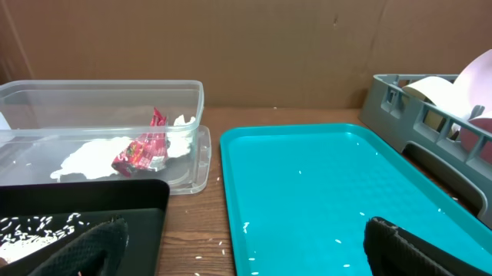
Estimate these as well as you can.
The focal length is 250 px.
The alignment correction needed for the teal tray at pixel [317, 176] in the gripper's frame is 11.0 cm to the right and 15.3 cm down.
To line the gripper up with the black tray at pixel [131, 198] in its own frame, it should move 14.4 cm to the left and 13.2 cm down.
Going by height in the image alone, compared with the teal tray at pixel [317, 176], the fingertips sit lower.
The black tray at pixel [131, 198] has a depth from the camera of 31.1 cm.
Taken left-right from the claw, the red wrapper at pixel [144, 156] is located 13.6 cm to the left.
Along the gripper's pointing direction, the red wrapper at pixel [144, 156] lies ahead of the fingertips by 21.5 cm.
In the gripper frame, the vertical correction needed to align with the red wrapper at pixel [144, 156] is 9.5 cm down.
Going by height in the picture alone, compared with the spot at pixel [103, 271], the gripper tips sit higher.
